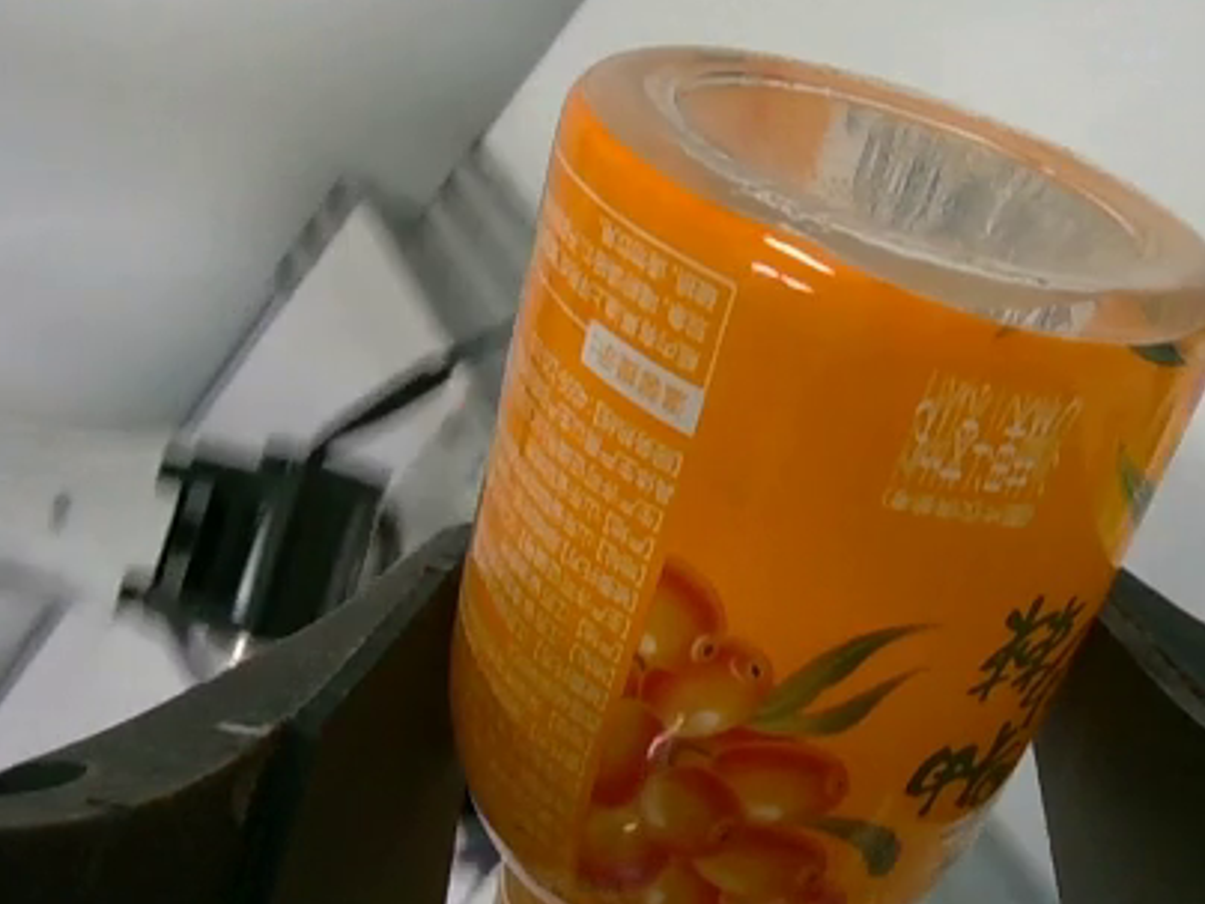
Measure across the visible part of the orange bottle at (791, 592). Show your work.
Actual size ≈ 5.6 cm
Endpoints: (476, 527), (1075, 652)
Size in the image = √((1075 − 476)² + (652 − 527)²) = 612 px
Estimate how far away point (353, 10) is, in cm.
71.9
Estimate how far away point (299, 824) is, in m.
0.085
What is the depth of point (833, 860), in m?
0.104
